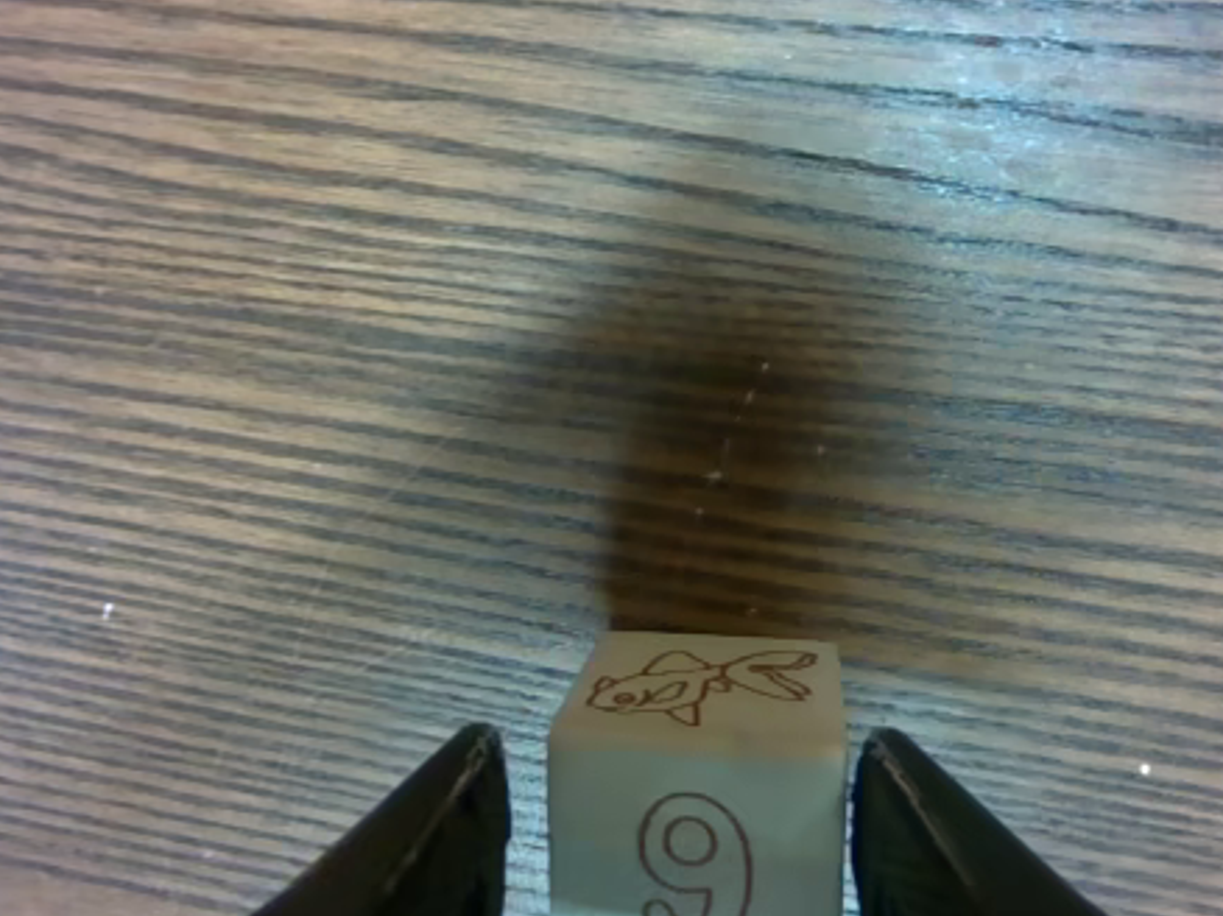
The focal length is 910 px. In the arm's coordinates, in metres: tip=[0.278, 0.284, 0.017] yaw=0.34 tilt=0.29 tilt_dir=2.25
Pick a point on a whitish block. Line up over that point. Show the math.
Whitish block: pixel (699, 724)
Going straight down, the gripper lands at: (674, 778)
Gap right in the picture ≈ 0.002 m
Gap up in the picture ≈ 0.007 m
Picture right, in the arm's axes = (cos(yaw), sin(yaw)) = (cos(0.34), sin(0.34)) = (0.943, 0.333)
Picture up, in the arm's axes = (-sin(yaw), cos(yaw)) = (-0.333, 0.943)
Move = gap right * picture right + gap up * picture up = 0.002 * (0.943, 0.333) + 0.007 * (-0.333, 0.943) = (0.000, 0.007) m
New position = tip + move = (0.278, 0.284) + (0.000, 0.007) = (0.278, 0.291) m
Distance to move = sqrt(0.000^2 + 0.007^2) = 0.007 m
Lined up before moving (within 0.02 m)? 0.007 < 0.02, so yes
